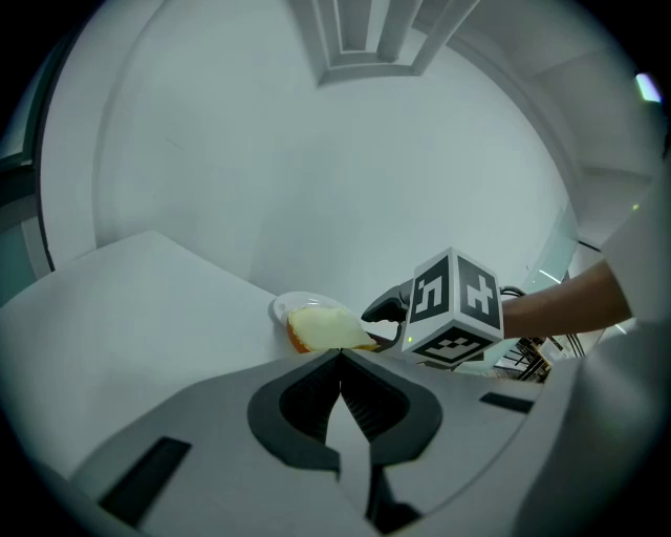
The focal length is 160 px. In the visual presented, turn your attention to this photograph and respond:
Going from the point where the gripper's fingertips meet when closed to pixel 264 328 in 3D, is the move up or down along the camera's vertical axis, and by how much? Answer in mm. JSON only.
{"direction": "down", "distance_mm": 41}

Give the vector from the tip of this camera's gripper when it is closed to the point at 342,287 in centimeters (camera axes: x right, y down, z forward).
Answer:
(1.0, 1.5, 44.9)

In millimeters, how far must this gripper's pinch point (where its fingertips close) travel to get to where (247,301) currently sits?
222

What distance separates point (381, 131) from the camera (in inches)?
18.14

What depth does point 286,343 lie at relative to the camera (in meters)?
0.23

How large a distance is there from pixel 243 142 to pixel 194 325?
624mm

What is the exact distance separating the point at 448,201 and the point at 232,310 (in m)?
0.76

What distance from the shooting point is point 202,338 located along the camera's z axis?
0.16 meters

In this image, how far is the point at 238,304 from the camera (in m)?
0.24

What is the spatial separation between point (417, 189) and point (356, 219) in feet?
0.86

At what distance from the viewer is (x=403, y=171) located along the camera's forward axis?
494 millimetres

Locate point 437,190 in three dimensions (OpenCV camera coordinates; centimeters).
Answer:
(38.9, -30.4, 51.5)

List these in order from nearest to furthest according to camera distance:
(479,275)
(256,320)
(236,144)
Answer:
(479,275), (256,320), (236,144)

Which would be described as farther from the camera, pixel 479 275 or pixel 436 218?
pixel 436 218

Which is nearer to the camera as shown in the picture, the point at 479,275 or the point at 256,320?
the point at 479,275

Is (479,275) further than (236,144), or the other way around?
(236,144)

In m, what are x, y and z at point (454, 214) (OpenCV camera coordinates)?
(0.476, -0.221, 0.538)

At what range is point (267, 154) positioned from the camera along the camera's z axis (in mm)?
454

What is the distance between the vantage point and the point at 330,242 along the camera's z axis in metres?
0.52

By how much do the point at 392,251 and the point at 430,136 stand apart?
507mm

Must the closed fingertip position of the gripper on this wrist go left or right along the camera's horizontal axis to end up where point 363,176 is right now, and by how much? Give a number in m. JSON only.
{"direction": "right", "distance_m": 0.081}

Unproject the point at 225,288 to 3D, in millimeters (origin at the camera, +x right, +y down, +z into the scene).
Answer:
(-202, 37, 252)

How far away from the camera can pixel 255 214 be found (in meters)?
0.49

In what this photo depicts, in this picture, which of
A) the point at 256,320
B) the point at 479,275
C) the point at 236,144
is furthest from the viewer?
the point at 236,144

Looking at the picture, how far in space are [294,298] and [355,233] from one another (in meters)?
0.31

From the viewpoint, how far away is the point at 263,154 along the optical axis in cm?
45.2

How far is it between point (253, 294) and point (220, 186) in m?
0.48
